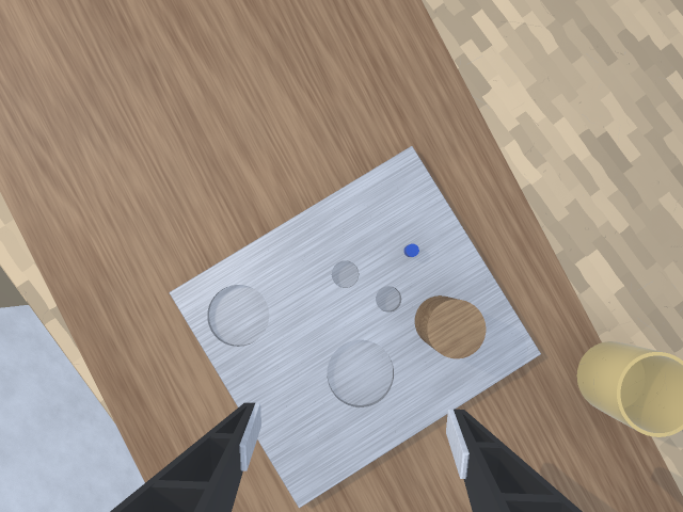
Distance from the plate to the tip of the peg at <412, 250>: 0.009 metres
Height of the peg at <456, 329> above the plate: 0.040 metres
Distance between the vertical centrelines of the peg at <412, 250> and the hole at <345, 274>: 0.051 metres
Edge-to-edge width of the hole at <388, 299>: 0.019 metres
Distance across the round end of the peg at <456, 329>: 0.038 metres
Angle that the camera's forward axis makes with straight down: 2 deg
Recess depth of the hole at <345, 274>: 0.005 metres
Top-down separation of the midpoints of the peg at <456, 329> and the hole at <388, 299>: 0.041 metres
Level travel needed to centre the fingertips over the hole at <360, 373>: 0.027 metres
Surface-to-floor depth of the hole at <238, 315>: 0.005 metres
